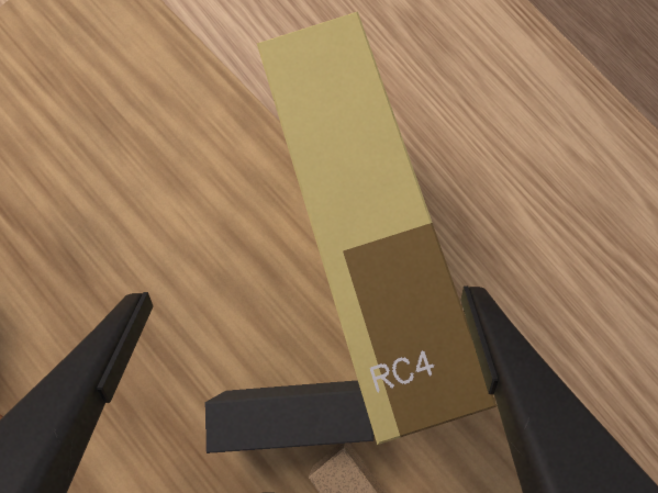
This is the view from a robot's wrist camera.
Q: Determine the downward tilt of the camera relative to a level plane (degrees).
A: 81 deg
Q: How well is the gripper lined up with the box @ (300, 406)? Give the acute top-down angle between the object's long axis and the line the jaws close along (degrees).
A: 4 deg
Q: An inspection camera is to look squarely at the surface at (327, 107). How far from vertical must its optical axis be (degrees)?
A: 0 deg
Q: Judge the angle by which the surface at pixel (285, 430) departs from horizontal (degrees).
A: 0 deg
